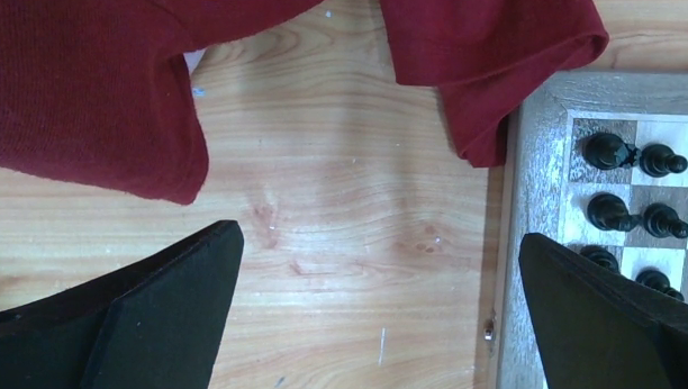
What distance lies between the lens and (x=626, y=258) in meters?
0.228

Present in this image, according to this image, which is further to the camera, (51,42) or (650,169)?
(650,169)

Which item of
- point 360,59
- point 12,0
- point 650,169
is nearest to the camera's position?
point 12,0

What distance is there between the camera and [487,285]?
0.266 metres

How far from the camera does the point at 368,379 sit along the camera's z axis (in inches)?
11.16

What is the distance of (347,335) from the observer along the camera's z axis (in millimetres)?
281

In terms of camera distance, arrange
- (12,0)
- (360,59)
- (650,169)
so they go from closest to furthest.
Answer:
(12,0)
(650,169)
(360,59)

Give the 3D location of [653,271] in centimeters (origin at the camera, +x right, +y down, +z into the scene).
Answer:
(15.0, 3.8, 22.5)

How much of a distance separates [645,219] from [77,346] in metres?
0.235

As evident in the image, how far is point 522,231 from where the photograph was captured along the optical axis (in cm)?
23.3

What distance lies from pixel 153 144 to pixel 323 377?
203 millimetres

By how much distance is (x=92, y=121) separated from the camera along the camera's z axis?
10.6 cm

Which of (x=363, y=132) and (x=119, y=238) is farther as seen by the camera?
(x=119, y=238)

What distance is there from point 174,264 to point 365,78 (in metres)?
0.174

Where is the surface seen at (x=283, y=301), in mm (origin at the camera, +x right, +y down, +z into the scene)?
(-34, 61, 283)

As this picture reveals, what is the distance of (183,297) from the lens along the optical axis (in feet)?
0.366

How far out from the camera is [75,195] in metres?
0.288

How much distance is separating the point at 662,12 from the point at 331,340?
9.86 inches

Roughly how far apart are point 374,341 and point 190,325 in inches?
7.12

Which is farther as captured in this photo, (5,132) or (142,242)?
(142,242)

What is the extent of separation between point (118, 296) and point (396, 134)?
189 millimetres

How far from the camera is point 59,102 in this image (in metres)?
0.096

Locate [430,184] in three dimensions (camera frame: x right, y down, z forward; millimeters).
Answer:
(47, -5, 261)
